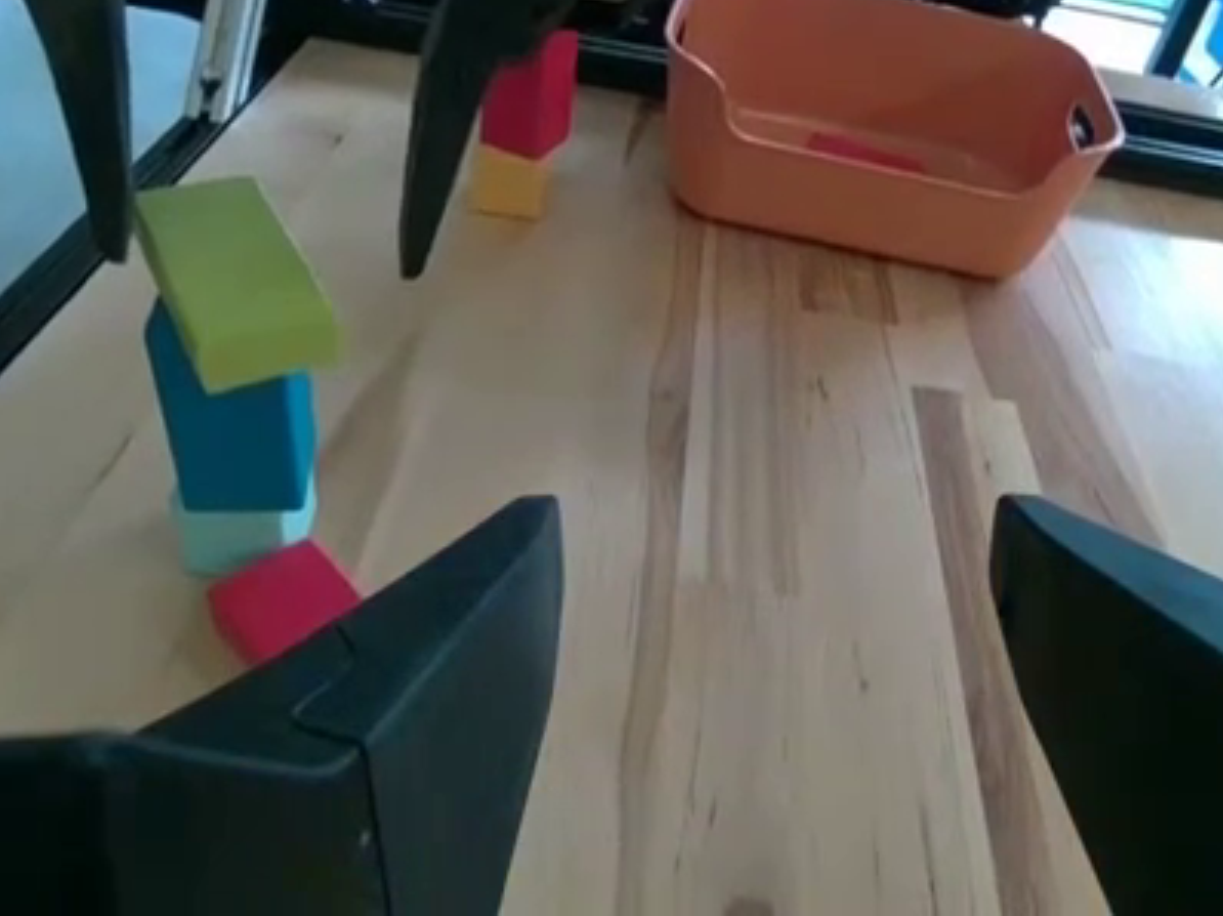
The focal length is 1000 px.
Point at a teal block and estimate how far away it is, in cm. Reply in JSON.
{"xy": [228, 536], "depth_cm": 26.8}
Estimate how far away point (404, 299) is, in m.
0.39
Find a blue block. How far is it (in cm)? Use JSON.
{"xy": [241, 428], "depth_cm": 24.1}
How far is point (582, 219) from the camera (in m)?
0.46
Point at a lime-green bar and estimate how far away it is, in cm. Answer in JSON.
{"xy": [228, 268], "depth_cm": 22.0}
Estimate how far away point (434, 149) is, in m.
0.23
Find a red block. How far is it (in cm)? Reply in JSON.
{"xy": [290, 594], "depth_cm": 26.4}
